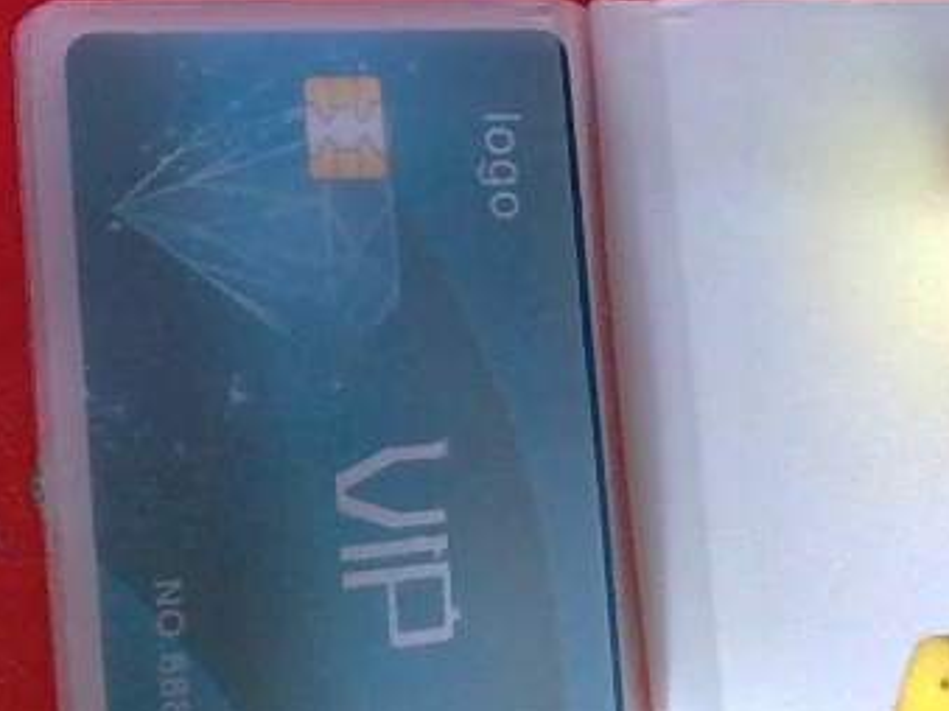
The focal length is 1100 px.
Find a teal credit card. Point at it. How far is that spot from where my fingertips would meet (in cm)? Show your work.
Where the fingertips would meet: pixel (348, 623), depth ≈ 9.5 cm
Teal credit card: pixel (340, 351), depth ≈ 11.4 cm
Forward = object depth - fingertip depth = 11.4 - 9.5 = 1.9 cm
Right of the fingertips ≈ -0.1 cm
Down from the fingertips ≈ -2.2 cm
Straight-line distance = √(forward² + right² + down²) = √(1.9² + (-0.1)² + (-2.2)²) = 2.9 cm
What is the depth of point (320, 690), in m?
0.111
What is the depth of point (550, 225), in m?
0.121
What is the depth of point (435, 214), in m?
0.117
